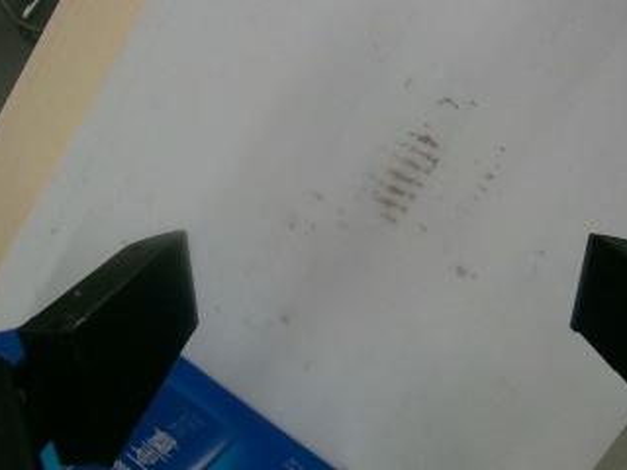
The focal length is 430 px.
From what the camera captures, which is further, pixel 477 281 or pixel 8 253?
pixel 8 253

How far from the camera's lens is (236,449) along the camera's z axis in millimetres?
297

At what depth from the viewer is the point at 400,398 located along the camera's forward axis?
12.93 inches

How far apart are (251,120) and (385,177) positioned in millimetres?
118

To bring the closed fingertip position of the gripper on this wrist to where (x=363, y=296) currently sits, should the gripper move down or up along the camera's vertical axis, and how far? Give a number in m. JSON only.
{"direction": "down", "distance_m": 0.041}

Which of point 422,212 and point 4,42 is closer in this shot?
point 422,212

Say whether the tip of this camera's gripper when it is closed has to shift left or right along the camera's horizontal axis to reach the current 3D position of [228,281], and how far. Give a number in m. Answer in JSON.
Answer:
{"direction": "left", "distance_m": 0.087}

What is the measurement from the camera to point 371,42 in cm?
33.1

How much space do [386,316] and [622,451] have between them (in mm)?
201

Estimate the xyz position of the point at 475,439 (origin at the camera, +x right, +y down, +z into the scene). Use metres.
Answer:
(0.124, 0.157, 0.317)

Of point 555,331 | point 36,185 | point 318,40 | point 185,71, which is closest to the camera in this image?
point 555,331

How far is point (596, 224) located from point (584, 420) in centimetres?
14.6

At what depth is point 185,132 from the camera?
0.363m

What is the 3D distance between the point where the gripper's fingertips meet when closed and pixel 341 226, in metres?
0.224

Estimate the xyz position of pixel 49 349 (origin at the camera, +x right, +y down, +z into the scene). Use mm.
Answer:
(-39, 17, 65)

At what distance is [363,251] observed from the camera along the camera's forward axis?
33.3 centimetres

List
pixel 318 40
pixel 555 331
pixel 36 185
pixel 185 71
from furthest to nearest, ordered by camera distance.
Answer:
pixel 36 185, pixel 185 71, pixel 318 40, pixel 555 331

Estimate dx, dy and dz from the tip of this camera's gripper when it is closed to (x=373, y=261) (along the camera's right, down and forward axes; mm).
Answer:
(30, 13, 219)

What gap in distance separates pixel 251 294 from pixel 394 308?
116 millimetres

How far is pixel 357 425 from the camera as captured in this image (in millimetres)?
336

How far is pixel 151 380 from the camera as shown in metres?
0.084

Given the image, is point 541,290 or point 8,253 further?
point 8,253

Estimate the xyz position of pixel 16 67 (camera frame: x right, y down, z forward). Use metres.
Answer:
(-0.799, -0.453, 1.196)

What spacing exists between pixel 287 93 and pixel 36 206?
247 mm

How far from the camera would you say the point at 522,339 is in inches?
12.19

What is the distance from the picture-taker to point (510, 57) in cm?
31.0

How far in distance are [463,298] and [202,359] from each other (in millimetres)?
218
